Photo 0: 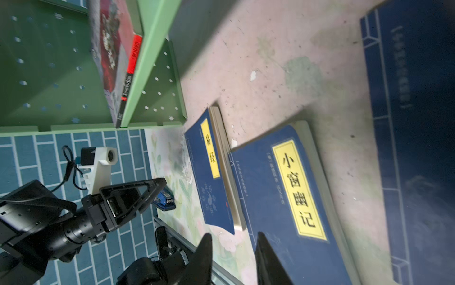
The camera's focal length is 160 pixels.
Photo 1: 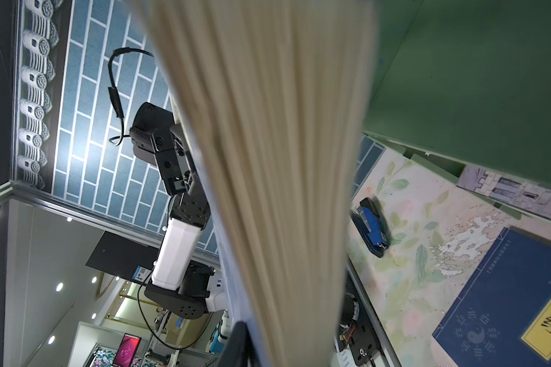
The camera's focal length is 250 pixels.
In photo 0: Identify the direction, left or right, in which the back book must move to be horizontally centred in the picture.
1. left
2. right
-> 2.
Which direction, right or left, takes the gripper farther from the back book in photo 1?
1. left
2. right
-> 1.
